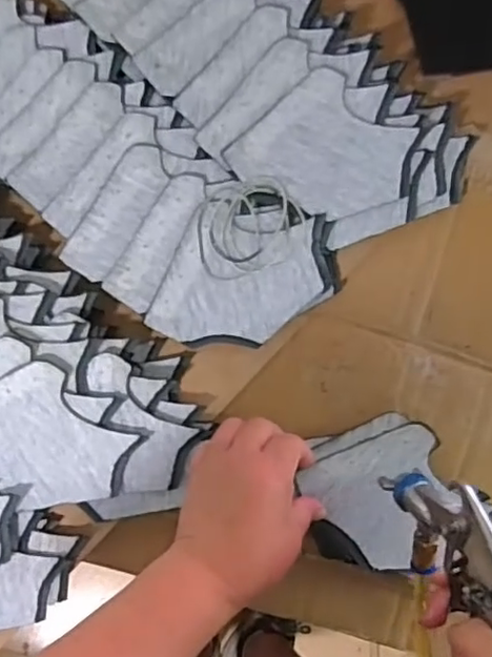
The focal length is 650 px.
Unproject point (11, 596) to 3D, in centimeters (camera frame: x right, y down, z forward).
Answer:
(-17.3, 19.8, 47.0)

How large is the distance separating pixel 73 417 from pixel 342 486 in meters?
0.202

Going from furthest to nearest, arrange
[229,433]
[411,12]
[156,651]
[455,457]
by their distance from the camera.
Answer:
[411,12]
[455,457]
[229,433]
[156,651]

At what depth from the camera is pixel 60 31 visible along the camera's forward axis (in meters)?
0.524

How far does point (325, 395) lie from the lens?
506mm

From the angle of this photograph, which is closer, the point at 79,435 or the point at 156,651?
the point at 156,651

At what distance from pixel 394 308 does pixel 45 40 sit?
330 millimetres

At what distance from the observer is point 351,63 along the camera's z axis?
0.503 meters

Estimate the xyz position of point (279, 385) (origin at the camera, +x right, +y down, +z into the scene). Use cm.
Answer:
(2.6, 4.5, 50.4)

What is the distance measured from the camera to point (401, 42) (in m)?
0.563

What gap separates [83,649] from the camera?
1.113 ft

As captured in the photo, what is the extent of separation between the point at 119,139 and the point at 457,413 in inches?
12.90

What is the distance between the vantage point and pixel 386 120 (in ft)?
1.671

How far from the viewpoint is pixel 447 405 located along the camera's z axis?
502 millimetres

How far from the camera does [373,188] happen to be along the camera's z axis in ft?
1.672

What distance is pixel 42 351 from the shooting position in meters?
0.480

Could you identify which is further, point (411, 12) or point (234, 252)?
point (411, 12)

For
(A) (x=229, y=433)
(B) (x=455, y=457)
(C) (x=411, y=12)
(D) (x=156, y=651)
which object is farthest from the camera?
(C) (x=411, y=12)

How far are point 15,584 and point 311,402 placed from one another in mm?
260

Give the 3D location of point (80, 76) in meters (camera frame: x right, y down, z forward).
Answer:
(-0.120, -0.181, 0.510)

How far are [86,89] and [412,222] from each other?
264 millimetres

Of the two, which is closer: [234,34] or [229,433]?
[229,433]

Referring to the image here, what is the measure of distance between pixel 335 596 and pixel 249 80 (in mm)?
390
